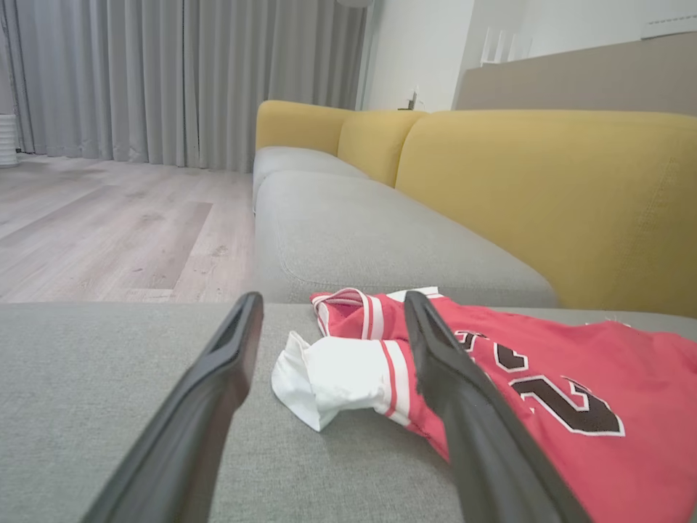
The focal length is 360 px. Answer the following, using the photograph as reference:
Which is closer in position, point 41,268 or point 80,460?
point 80,460

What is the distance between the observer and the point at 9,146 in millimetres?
2311

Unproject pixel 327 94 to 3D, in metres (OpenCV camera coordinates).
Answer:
(-0.205, -1.593, 3.428)

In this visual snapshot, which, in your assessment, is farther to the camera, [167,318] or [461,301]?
[461,301]

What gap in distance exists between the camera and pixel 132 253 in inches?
52.49

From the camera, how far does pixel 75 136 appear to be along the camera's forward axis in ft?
9.752

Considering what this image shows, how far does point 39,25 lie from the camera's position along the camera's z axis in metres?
2.649

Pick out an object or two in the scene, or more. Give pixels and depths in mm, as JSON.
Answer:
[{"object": "mustard-yellow sofa backrest", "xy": [579, 196], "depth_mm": 724}, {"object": "short white sleeve", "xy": [332, 374], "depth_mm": 227}]

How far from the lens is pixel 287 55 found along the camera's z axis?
126.79 inches

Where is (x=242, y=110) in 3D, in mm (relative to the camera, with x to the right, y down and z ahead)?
(-975, -1391, 3279)

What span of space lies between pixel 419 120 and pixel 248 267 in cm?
94.4

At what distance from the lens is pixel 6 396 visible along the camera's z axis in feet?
0.712

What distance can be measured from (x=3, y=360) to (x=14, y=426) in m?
0.088

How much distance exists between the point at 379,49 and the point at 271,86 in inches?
40.34

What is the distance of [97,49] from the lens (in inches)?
110.71

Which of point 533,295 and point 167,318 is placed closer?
point 167,318

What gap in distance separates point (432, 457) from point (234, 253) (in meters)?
1.394

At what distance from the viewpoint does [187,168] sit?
3.195 meters
